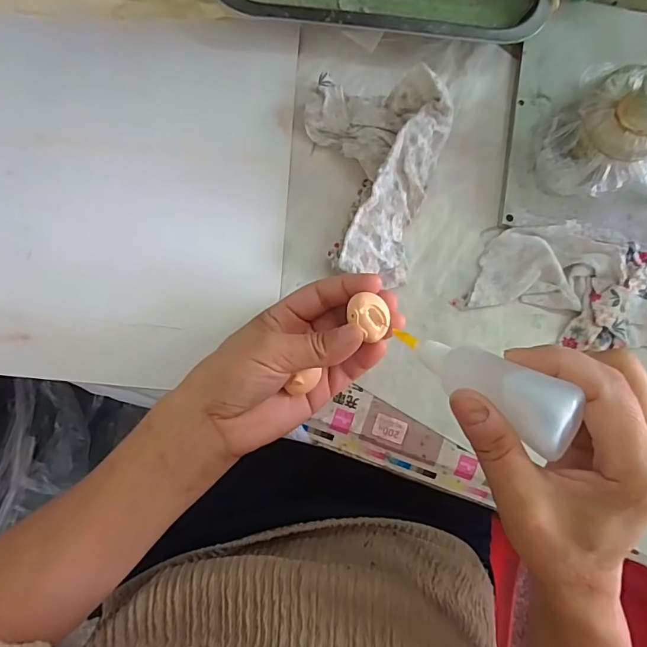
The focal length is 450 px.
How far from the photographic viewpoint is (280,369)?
0.262 m

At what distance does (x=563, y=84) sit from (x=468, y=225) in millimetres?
133

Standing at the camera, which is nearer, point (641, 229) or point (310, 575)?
point (310, 575)

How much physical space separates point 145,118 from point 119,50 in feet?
0.193

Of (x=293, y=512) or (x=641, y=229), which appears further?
(x=293, y=512)

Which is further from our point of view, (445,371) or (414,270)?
(414,270)

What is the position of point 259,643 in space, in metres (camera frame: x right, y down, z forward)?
(-0.042, 0.210, 0.300)

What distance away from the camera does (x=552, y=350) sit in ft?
0.643

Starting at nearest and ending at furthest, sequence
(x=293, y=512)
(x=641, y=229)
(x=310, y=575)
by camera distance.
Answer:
(x=310, y=575) < (x=641, y=229) < (x=293, y=512)

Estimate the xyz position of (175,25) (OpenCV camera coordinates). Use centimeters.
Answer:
(-11.4, -23.1, 35.3)

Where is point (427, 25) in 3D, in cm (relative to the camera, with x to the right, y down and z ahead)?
(7.7, -22.0, 33.0)

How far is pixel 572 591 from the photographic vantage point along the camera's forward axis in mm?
211

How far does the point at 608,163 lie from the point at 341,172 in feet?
0.646

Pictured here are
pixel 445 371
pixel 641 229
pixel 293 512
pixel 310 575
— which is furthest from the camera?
pixel 293 512

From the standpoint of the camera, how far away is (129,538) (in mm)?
273

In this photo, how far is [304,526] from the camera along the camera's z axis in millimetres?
364

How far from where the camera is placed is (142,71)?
0.352 m

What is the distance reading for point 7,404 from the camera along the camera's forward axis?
25.78 inches

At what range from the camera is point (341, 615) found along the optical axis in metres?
0.303

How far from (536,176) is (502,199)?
0.031 m

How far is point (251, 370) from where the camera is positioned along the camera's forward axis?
25.8 centimetres

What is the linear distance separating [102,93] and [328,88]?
17.2 centimetres

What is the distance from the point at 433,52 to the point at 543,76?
0.090m
